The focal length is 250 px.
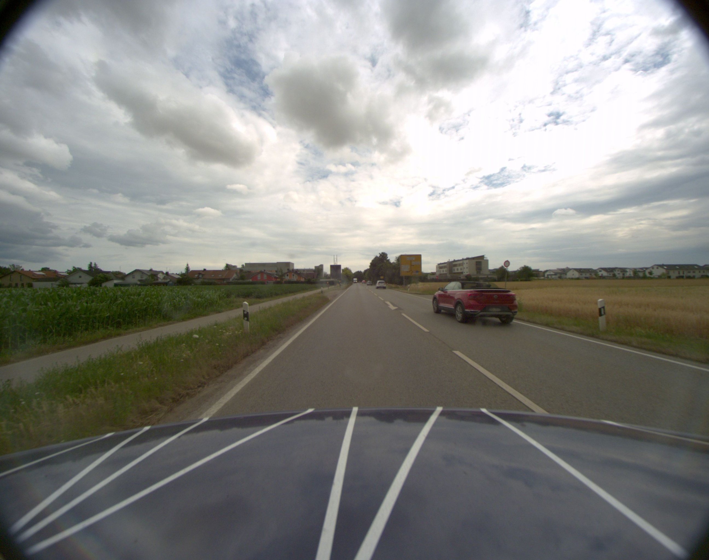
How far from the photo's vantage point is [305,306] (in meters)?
13.7

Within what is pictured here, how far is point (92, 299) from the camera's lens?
9978 mm

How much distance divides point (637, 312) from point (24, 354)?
17.9m

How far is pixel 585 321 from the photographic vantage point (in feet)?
28.7

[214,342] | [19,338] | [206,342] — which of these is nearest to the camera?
[214,342]

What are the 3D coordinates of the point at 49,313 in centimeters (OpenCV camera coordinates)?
(-946, 94, 767)

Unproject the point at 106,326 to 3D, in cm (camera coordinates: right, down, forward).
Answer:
(-929, 164, 928)

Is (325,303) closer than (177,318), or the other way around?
(177,318)

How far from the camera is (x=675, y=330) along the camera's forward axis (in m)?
6.40

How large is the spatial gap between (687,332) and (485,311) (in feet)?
15.2

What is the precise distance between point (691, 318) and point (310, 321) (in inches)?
464

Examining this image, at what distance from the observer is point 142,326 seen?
10721mm

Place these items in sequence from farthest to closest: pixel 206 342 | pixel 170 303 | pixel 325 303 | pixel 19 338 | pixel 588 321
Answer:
pixel 325 303, pixel 170 303, pixel 588 321, pixel 19 338, pixel 206 342

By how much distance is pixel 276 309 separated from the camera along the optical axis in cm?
1282

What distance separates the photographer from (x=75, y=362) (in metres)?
6.07

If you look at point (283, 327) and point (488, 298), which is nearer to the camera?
point (488, 298)

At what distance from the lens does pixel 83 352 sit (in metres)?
7.08

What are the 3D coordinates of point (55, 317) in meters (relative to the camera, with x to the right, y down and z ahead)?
(-9.12, 1.06, 7.56)

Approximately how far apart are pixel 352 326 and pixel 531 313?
5352 mm

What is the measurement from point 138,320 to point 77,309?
234 centimetres

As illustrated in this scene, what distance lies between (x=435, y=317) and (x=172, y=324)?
1161cm

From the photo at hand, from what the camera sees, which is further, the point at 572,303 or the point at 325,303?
the point at 325,303

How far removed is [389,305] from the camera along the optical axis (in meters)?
15.9
